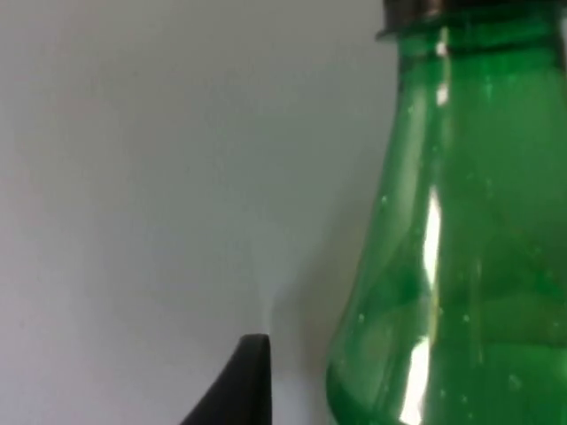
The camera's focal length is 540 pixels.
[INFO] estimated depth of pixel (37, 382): 135 millimeters
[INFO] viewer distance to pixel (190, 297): 132 millimeters
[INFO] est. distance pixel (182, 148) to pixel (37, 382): 69 millimeters
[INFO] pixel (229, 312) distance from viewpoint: 133 millimeters
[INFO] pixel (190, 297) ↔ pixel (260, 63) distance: 58 millimeters
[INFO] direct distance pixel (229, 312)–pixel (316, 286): 22 millimeters
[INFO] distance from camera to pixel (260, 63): 123 millimeters
